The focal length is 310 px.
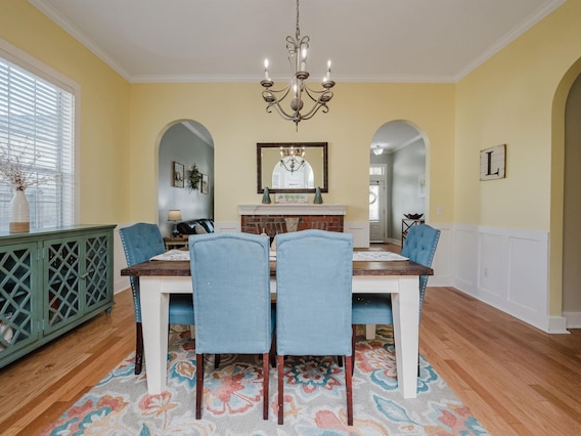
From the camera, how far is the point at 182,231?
5587 millimetres

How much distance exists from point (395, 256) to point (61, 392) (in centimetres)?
231

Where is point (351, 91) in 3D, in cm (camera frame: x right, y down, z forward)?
(84, -174, 426)

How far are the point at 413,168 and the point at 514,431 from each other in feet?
23.4

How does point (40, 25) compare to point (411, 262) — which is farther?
point (40, 25)

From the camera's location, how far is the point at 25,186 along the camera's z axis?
2325 mm

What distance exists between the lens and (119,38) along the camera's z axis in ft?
10.8

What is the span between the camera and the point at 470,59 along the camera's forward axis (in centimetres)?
376

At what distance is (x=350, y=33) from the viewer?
3166 millimetres

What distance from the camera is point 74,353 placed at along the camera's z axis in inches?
91.2

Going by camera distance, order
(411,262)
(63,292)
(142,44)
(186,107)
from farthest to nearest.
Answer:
(186,107) > (142,44) > (63,292) > (411,262)

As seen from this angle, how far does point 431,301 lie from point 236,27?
364 centimetres

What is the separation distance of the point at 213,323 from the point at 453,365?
1.70 meters

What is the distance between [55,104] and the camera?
2.99 metres

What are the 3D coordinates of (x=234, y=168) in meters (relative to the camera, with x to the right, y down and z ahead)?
(-0.78, -0.69, 4.31)

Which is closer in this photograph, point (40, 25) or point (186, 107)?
point (40, 25)

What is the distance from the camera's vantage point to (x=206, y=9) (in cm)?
278

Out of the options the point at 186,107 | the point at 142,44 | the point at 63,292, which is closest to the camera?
the point at 63,292

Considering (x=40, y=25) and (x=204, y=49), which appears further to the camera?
(x=204, y=49)

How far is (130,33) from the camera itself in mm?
3184

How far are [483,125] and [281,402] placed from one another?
3743mm

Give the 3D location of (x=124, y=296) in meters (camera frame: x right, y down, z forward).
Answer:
(-2.05, 0.96, 3.80)

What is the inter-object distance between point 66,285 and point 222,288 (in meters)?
1.74
